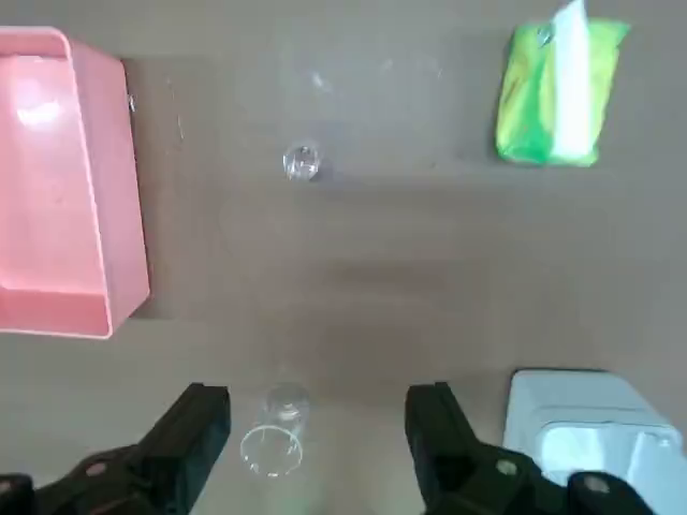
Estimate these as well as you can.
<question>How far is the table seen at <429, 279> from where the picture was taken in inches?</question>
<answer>The table seen at <429, 279> sits 20.8 inches from the camera.</answer>
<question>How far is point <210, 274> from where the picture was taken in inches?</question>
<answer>Point <210, 274> sits 21.7 inches from the camera.</answer>
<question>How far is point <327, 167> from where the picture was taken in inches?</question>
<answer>Point <327, 167> sits 19.6 inches from the camera.</answer>
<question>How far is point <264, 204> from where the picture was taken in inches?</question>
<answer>Point <264, 204> sits 20.4 inches from the camera.</answer>
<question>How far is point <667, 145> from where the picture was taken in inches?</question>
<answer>Point <667, 145> sits 18.1 inches from the camera.</answer>
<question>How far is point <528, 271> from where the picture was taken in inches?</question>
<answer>Point <528, 271> sits 20.3 inches from the camera.</answer>
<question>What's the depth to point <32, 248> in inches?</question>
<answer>The camera's distance to point <32, 248> comes out to 22.0 inches.</answer>
